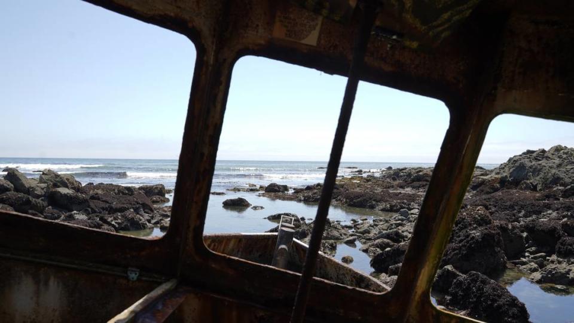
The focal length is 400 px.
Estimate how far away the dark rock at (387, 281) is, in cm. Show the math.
Opposite edges: (379, 277), (395, 282)
True size ~ 29.7 cm
Apparent size = sqrt((395 - 379)**2 + (282 - 277)**2) = 17 px
Distance = focal length * true size / apparent size = 400 * 29.7 / 17 = 698.8 cm
